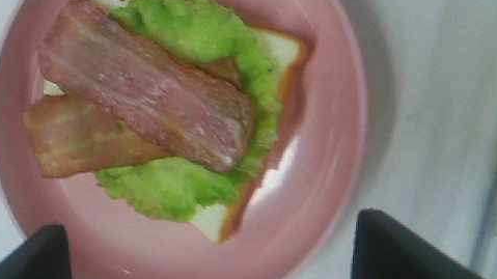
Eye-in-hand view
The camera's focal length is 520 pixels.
[request] Compute the norm of the vector from the bacon at (186, 110) to the plate at (142, 268). Answer in cm. Just the number.
[reply] 9.7
[request] Quick one: depth of the bacon at (186, 110) (cm)? Just the number.
[reply] 24.7
[request] Work out how far the plate at (142, 268) is from the camera's viewpoint. Answer in cm. Just the number.
[reply] 28.5
[request] Please check if the bacon at (186, 110)'s width goes beyond 7 cm.
[reply] no
